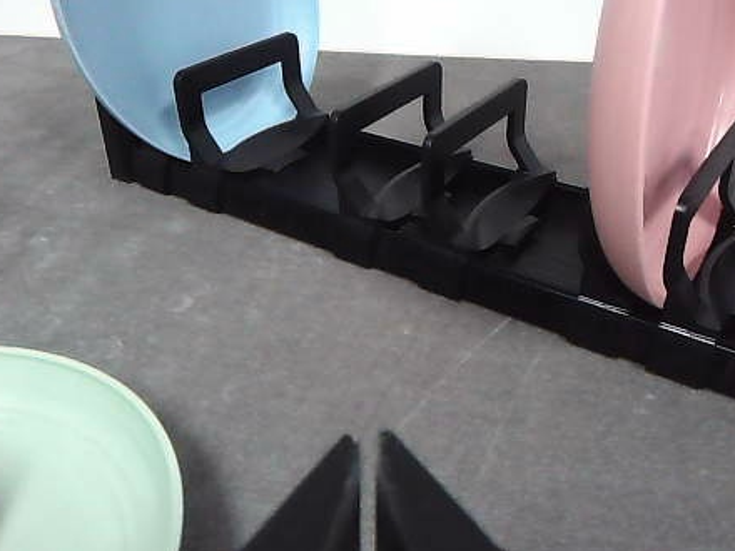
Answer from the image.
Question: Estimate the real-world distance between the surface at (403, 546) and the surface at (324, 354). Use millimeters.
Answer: The distance is about 250 mm.

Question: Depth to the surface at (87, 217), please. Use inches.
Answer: It's about 17.4 in away.

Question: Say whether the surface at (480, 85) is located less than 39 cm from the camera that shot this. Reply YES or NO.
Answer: NO

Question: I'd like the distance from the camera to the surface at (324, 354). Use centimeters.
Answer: About 33.7 cm from the camera.

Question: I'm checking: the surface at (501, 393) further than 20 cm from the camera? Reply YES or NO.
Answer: YES

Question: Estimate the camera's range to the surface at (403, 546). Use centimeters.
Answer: Approximately 8.8 cm.

